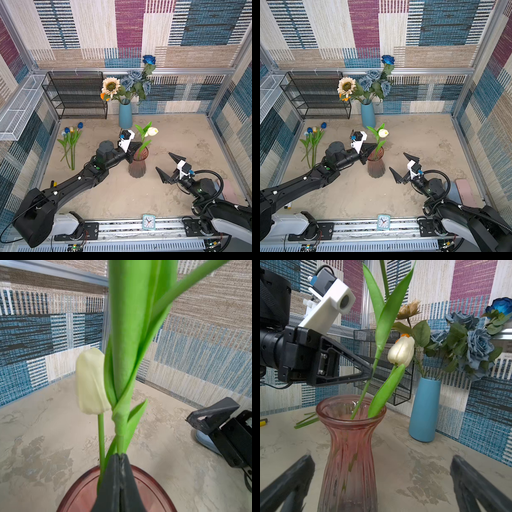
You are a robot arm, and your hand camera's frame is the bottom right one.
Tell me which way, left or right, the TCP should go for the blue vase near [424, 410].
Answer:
Right
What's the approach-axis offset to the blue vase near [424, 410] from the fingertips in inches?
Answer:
13.5 inches
